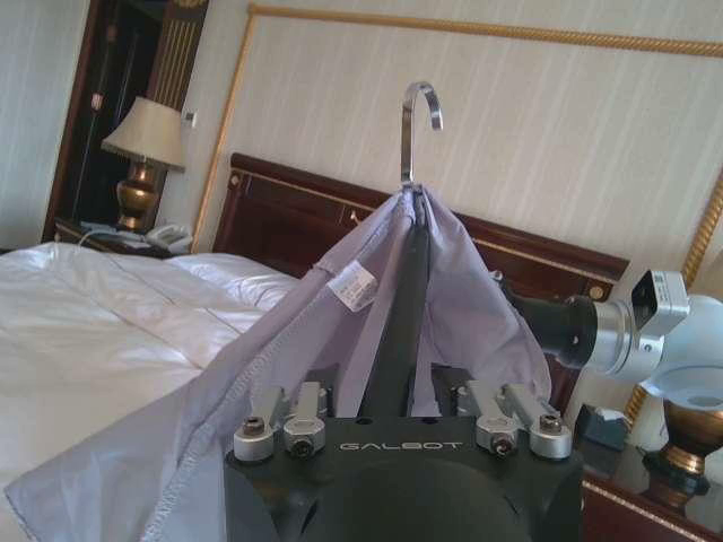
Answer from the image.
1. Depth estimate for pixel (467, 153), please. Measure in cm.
192.3
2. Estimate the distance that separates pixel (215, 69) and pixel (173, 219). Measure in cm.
92.3
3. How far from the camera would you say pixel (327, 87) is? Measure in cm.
224.2
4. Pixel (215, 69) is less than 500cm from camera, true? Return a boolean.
true
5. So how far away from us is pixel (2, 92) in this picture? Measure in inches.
113.9
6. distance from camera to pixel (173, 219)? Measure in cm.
271.5
